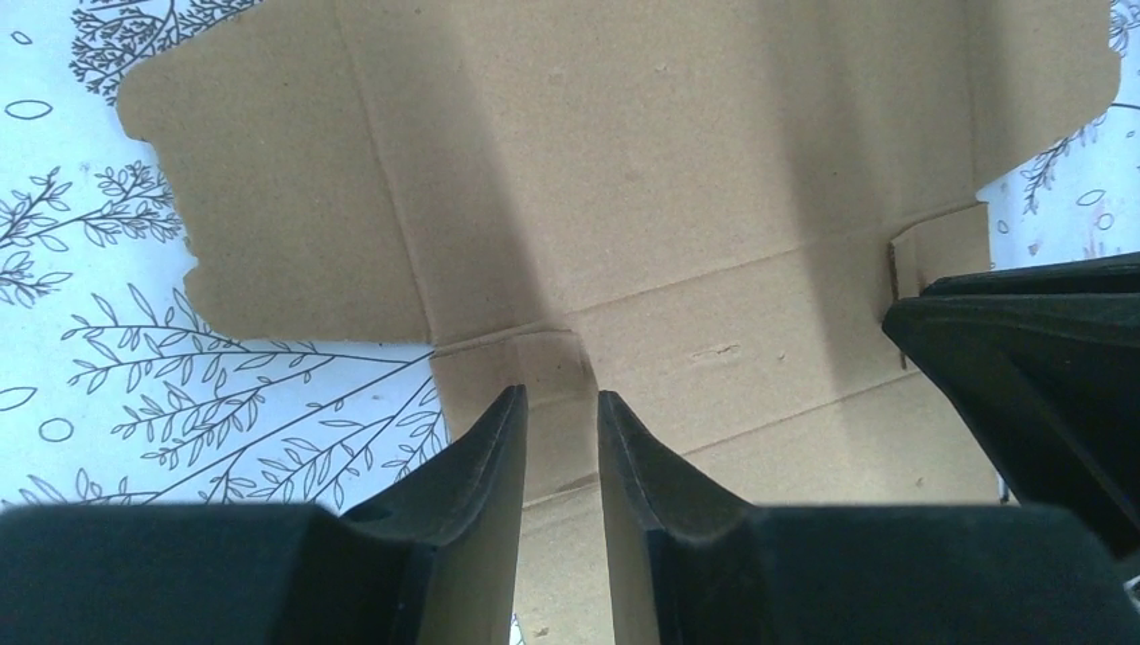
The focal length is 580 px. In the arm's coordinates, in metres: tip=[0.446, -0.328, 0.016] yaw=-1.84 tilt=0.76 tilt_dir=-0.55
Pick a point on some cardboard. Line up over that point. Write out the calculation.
Cardboard: pixel (592, 191)
Going straight down, the gripper lands at: (557, 393)
Offset right in the image ≈ 0.008 m
Offset up in the image ≈ 0.053 m
Image right, in the arm's axes = (cos(yaw), sin(yaw)) = (cos(-1.84), sin(-1.84)) = (-0.266, -0.964)
Image up, in the arm's axes = (-sin(yaw), cos(yaw)) = (0.964, -0.266)
Move = offset right × image right + offset up × image up = 0.008 × (-0.266, -0.964) + 0.053 × (0.964, -0.266) = (0.049, -0.022) m
New position = tip + move = (0.446, -0.328) + (0.049, -0.022) = (0.495, -0.350) m
Length of the move = √(0.049² + (-0.022)²) = 0.054 m
Lined up to begin with (within 0.02 m)? 0.054 ≥ 0.02, so no
